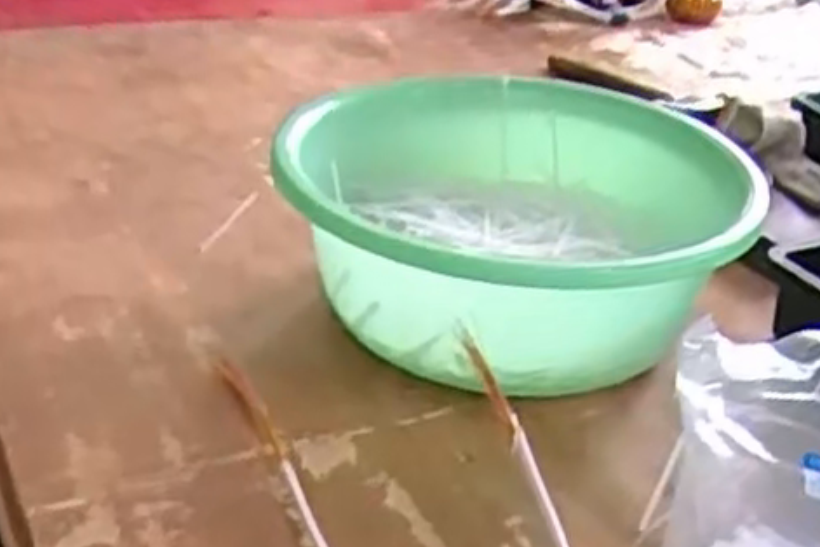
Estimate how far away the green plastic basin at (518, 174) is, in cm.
79.6
